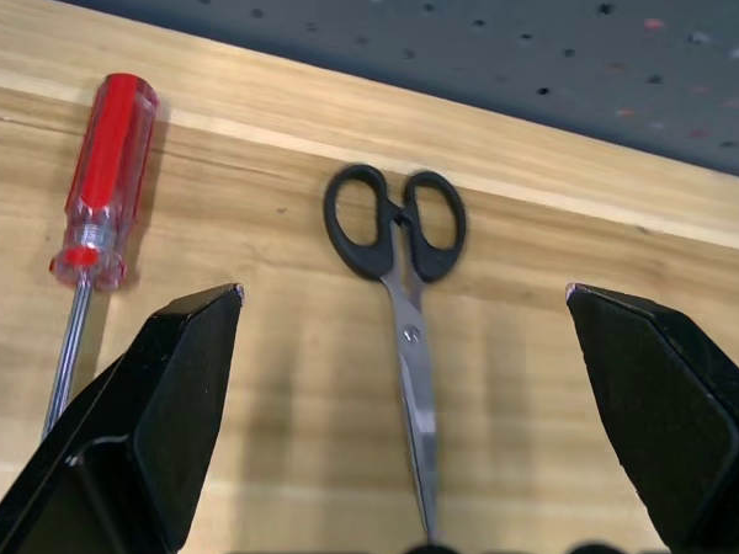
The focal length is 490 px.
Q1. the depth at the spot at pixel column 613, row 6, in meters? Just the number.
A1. 0.214

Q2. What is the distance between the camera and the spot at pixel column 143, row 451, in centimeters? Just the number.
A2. 6.2

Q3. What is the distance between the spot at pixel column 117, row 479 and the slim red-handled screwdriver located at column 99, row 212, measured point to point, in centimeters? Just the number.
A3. 13.5

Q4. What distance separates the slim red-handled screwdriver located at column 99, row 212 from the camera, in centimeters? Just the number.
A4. 17.1

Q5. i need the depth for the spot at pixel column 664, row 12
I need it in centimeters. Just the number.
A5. 21.4

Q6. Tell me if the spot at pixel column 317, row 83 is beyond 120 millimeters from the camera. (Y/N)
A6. Y

